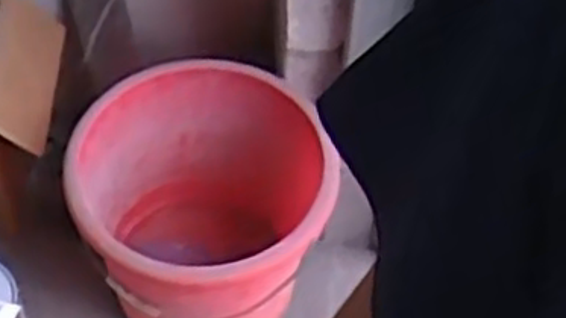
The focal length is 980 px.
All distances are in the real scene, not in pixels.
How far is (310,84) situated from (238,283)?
0.372m

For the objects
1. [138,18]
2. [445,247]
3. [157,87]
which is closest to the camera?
[445,247]

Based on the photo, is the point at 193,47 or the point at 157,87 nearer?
the point at 157,87

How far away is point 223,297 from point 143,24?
0.565 metres

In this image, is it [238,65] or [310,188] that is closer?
[238,65]

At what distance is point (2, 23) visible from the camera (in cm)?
153.1

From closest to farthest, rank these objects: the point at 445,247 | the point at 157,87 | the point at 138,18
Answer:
the point at 445,247 → the point at 157,87 → the point at 138,18

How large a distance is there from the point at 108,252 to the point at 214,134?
0.389 meters

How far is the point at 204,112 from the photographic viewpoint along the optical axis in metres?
1.577

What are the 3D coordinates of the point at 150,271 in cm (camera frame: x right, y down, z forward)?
(-17.6, 15.1, 130.1)

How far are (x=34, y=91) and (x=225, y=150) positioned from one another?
336mm

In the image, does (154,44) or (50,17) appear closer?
(50,17)

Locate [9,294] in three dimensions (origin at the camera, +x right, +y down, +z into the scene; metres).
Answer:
(-0.406, 0.202, 1.428)

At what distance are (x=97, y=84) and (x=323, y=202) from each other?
0.587 m

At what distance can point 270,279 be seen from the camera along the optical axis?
4.377ft

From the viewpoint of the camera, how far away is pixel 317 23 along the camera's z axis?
136.9 centimetres

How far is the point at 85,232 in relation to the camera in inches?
51.97

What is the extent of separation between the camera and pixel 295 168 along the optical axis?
172.7 cm

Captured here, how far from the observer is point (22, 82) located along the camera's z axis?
4.941 feet

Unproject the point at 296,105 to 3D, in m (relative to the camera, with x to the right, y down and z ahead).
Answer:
(0.022, -0.089, 1.640)

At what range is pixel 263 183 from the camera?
1719 mm

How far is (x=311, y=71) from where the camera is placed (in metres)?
1.508

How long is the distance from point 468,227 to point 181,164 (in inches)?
52.74
